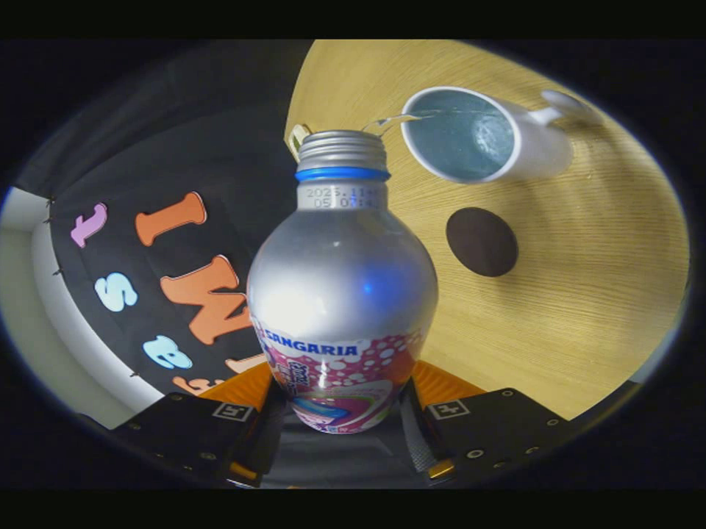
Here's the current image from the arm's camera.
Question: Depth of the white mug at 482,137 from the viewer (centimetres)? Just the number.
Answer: 14

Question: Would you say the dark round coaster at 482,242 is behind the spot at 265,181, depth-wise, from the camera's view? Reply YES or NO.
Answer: NO

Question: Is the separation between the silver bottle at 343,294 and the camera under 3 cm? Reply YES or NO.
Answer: NO

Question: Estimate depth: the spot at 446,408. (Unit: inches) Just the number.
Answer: 3

